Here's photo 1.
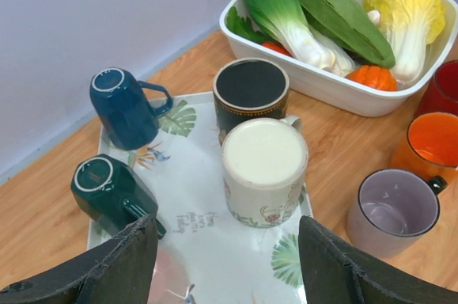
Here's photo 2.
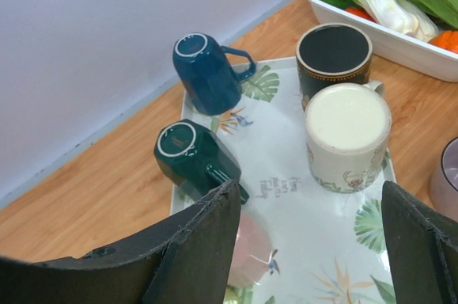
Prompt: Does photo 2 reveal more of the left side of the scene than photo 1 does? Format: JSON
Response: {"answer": "yes"}

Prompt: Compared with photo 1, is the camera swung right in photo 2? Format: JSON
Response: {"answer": "no"}

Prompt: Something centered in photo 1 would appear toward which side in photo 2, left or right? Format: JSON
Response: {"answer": "right"}

